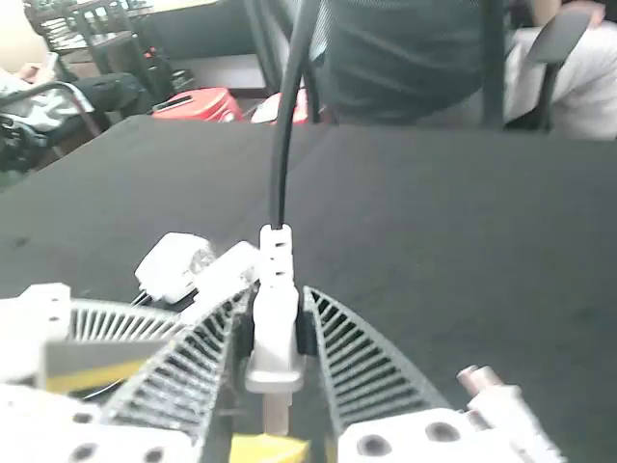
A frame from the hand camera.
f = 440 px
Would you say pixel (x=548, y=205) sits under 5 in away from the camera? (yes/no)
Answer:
No
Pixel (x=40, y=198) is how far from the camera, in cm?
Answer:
53.8 cm
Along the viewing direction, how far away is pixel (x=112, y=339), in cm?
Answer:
16.2 cm
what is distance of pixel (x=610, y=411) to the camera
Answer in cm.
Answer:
20.5 cm
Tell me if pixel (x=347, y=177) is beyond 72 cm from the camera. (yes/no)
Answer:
No
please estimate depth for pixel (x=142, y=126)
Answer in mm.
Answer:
651 mm
